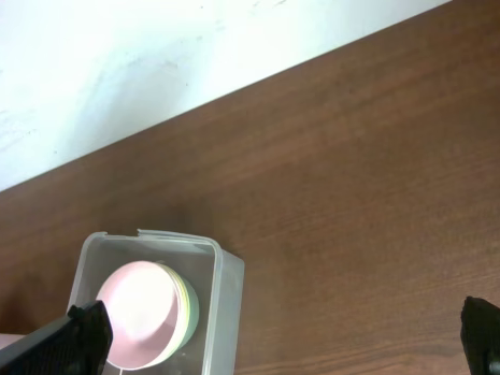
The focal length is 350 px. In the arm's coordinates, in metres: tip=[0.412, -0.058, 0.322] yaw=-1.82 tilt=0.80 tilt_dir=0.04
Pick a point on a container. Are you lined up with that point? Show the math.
Container: pixel (214, 332)
Spot straight below the gripper: (362, 314)
Gap right in the image: about -0.144 m
Gap up in the image: about -0.018 m
Image right, in the arm's axes = (cos(yaw), sin(yaw)) = (cos(-1.82), sin(-1.82)) = (-0.247, -0.969)
Image up, in the arm's axes = (-sin(yaw), cos(yaw)) = (0.969, -0.247)
Move = gap right * image right + gap up * image up = -0.144 * (-0.247, -0.969) + (-0.018) * (0.969, -0.247) = (0.018, 0.144) m
New position = tip + move = (0.412, -0.058) + (0.018, 0.144) = (0.430, 0.086) m
Length of the move = sqrt(0.018^2 + 0.144^2) = 0.145 m
Lined up (within 0.02 m)? 0.145 >= 0.02, so no
